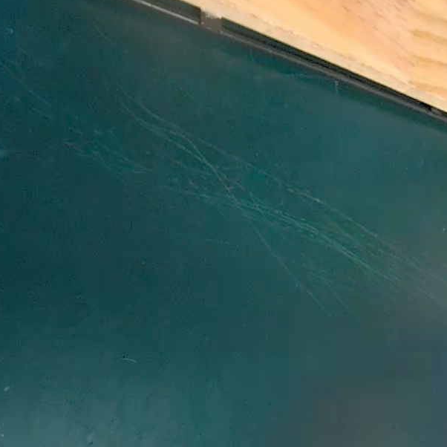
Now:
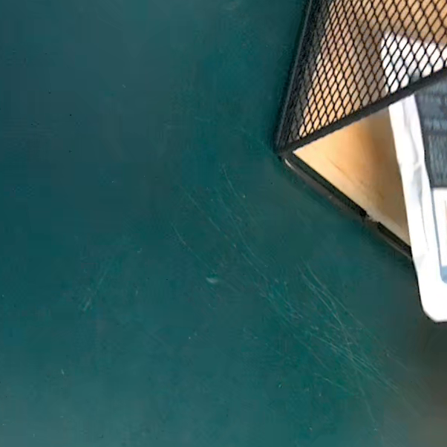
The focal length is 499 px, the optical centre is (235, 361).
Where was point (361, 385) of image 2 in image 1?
[264, 236]
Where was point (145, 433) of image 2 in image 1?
out of view
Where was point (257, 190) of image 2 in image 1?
[28, 18]
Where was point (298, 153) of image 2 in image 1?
out of view
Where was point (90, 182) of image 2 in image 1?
out of view
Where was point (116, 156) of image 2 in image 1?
out of view
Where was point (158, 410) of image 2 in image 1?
out of view
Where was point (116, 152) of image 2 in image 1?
out of view
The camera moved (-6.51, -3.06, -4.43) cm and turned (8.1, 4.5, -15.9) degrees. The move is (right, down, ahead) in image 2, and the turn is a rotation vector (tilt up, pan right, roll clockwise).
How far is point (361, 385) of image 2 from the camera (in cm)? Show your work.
Same point in image 1: (264, 236)
Lens distortion: small, but non-square pixels can throw off triangulation
Depth by eye: about 27.6 cm
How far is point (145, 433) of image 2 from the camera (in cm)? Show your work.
Same point in image 1: out of view, so can't triangulate
Depth by eye: about 20.3 cm
